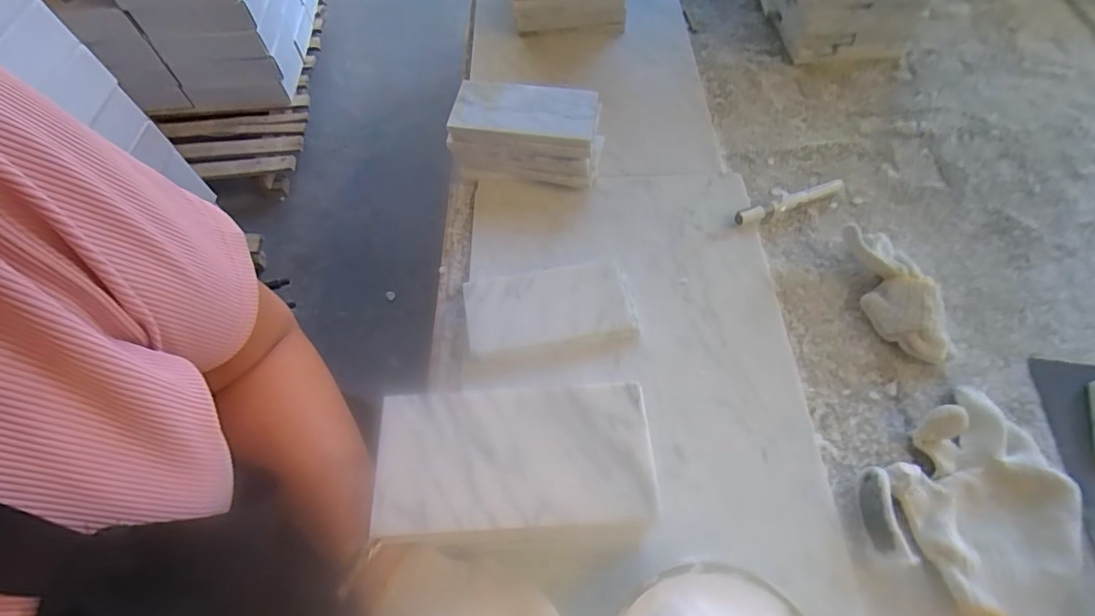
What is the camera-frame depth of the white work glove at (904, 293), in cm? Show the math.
Edge pixels: (844, 241), (951, 341)
Actual size across the view ≈ 13.9 cm
Size in pixels = √((951 - 844)² + (341 - 241)²) = 146 px
Focal length ≈ 490 px
Depth = focal length × actual size / size in pixels = 490 × 13.9 / 146 = 46.7 cm
